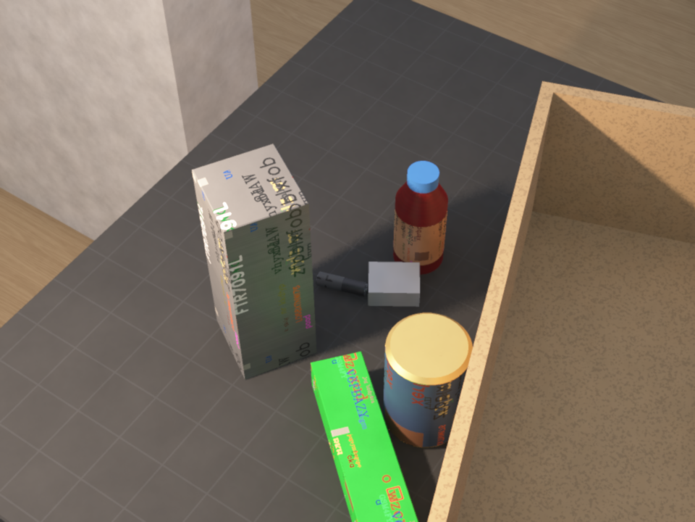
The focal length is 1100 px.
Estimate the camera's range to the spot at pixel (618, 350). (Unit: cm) ~105.4 cm
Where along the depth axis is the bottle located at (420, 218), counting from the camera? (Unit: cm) ~105.4 cm
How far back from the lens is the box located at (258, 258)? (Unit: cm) ~91.9 cm
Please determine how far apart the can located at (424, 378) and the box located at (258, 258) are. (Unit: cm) ~16.9 cm
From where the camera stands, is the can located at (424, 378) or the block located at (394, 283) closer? the can
